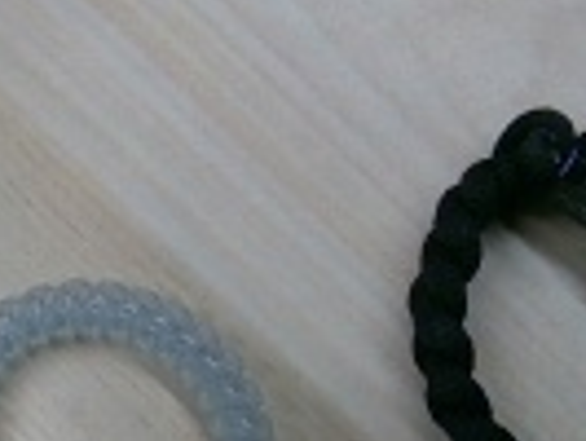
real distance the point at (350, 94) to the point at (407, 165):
1.5 cm
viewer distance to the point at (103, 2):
15.9 cm
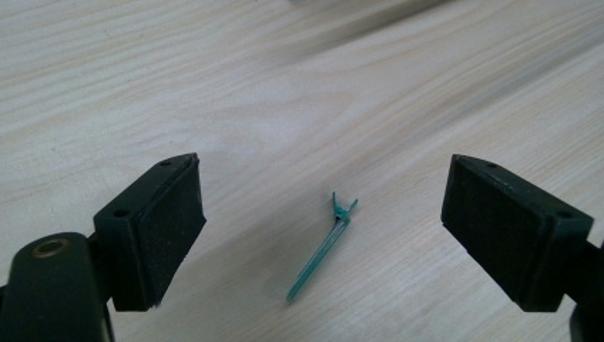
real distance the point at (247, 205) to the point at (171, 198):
7.0 cm
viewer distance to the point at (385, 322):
14.2 cm
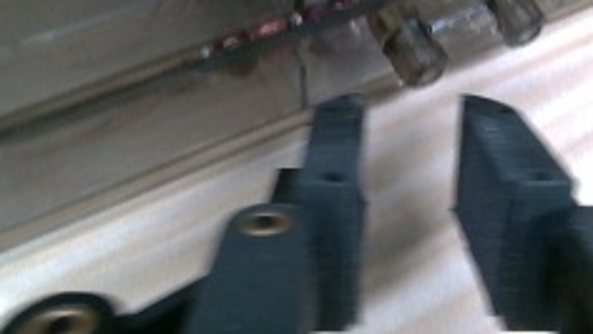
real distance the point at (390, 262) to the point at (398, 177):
1.9 cm
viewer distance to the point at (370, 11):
10.1 cm
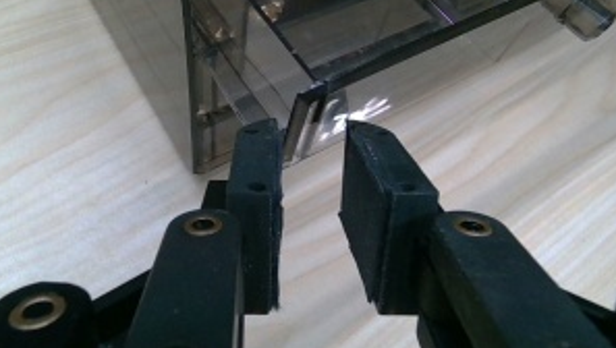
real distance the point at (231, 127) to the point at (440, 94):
11.7 cm
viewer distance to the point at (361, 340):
16.8 cm
